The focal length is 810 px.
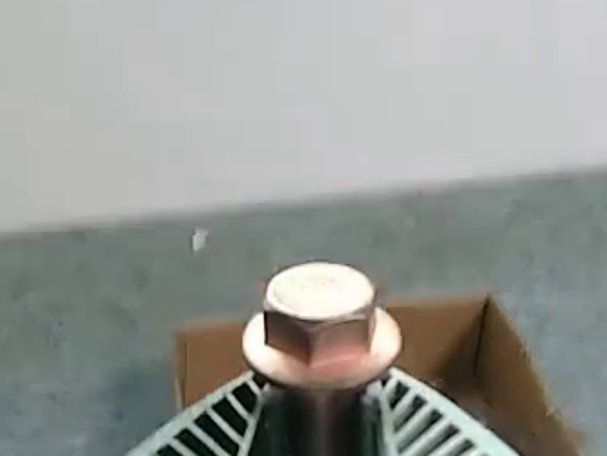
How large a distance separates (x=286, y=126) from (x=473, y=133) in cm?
13.1

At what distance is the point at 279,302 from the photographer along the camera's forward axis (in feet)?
0.374

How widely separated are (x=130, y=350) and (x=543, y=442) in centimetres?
21.5

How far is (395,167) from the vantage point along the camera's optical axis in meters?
0.552

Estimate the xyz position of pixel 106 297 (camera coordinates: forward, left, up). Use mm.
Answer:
(465, 112, -40)

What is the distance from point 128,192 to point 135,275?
0.062m

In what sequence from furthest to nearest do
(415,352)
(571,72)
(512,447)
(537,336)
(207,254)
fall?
(571,72), (207,254), (537,336), (415,352), (512,447)

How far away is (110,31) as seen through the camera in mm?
458

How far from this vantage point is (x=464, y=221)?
1.750 feet

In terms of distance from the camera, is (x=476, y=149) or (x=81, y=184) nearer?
(x=81, y=184)

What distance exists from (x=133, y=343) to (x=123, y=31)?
173 mm

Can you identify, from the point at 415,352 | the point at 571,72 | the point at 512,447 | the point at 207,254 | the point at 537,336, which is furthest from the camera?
the point at 571,72

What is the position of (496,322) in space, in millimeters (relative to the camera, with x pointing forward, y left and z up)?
(382, -92, -45)

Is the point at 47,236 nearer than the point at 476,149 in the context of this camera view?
Yes

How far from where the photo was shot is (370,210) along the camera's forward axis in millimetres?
543

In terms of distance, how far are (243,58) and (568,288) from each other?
0.776ft

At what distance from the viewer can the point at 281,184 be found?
53.8 cm

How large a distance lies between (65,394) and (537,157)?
35.8 cm

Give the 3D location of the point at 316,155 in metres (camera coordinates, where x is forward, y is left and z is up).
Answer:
(0.533, -0.009, 0.048)

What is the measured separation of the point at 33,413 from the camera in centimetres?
39.3

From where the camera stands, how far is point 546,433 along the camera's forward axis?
0.338 meters

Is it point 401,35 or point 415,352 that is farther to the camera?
point 401,35

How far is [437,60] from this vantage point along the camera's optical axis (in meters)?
0.515
